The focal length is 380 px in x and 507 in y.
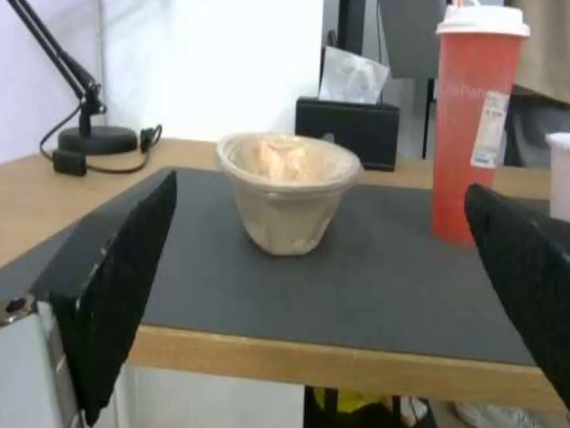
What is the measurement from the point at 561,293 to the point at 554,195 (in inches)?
16.24

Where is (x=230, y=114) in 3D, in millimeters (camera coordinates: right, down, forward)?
(-131, -182, 906)

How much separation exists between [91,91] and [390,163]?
0.609 meters

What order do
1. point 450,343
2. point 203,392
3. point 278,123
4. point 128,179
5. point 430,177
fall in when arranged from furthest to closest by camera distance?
point 203,392 > point 278,123 > point 430,177 > point 128,179 > point 450,343

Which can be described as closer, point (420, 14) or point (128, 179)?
point (128, 179)

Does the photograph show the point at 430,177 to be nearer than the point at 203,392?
Yes

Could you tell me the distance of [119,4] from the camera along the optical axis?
88.5cm

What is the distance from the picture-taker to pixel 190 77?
2.952 feet

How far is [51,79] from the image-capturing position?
90.5 centimetres

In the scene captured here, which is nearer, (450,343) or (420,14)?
(450,343)

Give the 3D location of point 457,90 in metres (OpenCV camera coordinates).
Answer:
(0.182, -0.098, 0.385)

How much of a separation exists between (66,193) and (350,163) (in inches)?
14.83

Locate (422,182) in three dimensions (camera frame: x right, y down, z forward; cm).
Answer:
(25.2, -4.4, 67.7)

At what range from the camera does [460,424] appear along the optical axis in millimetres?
1342

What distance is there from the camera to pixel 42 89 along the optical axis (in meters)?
0.912

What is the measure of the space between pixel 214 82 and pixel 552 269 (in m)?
0.876

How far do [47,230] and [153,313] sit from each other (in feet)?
0.626

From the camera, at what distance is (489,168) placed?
0.395 meters

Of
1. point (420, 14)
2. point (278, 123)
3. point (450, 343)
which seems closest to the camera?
point (450, 343)

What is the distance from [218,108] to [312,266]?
620 millimetres

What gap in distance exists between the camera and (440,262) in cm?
38.2

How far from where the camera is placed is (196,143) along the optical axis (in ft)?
2.886

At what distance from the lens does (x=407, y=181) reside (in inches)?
26.40
